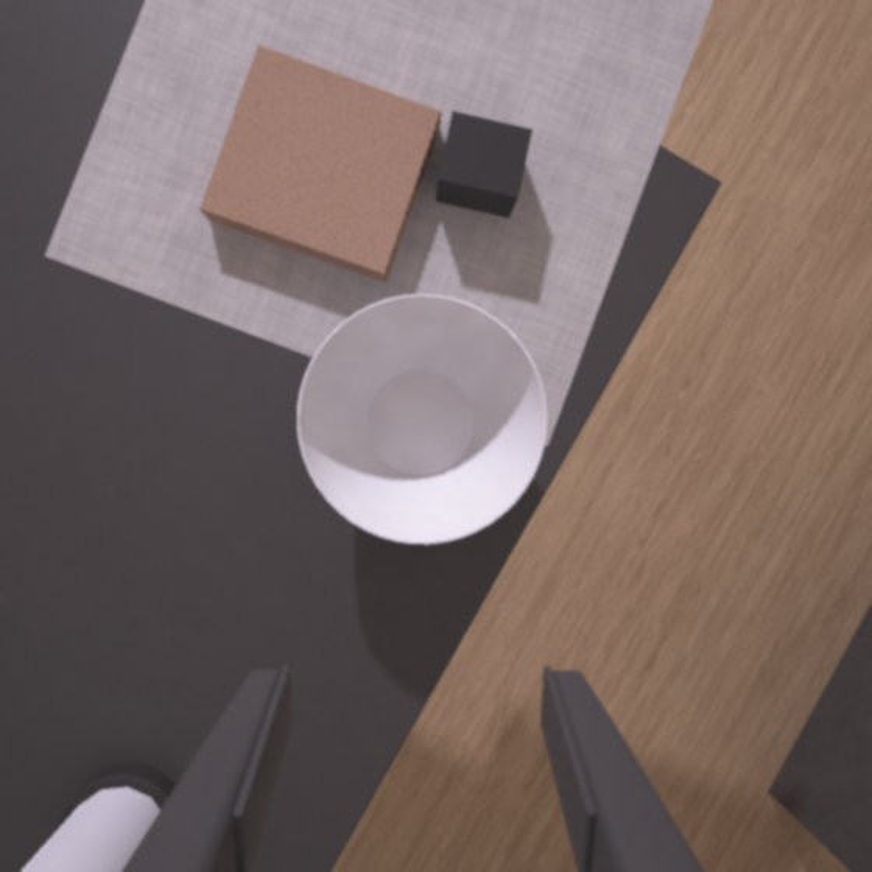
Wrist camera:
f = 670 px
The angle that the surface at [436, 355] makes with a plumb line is 35°.
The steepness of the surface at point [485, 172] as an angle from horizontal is 0°.
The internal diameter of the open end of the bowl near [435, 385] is 16.7 centimetres.
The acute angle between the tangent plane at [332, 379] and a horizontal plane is 62°.
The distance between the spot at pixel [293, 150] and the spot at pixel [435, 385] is 20.6 centimetres.
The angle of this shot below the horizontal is 88°.
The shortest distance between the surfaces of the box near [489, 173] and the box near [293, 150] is 0.9 centimetres.
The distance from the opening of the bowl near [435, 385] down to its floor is 7.6 centimetres.
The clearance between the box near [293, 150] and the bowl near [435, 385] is 4.6 centimetres.
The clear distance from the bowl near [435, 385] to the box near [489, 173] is 9.5 centimetres.
